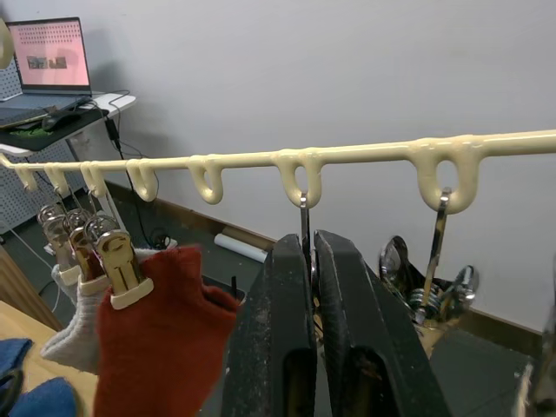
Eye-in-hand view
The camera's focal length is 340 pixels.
Q1. At what distance from the camera does the spot at pixel <33, 66> appear (inches)? No need to be exact.
A1. 46

Q2. So which is further, the spot at pixel <102, 102> or the spot at pixel <36, 378>?
A2. spot at pixel <102, 102>

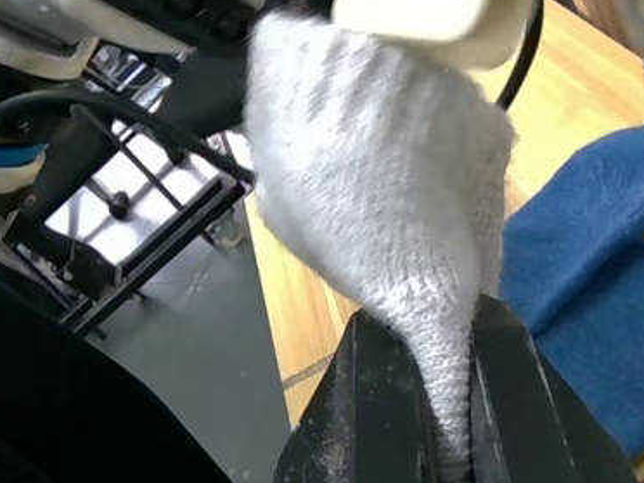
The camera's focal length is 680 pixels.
Q3. At what distance from the camera does the spot at pixel <343, 82> appear (inches)? No need to be exact.
A3. 3

Q4. So which is further, the spot at pixel <450, 234> or the spot at pixel <7, 85>?
A4. spot at pixel <7, 85>

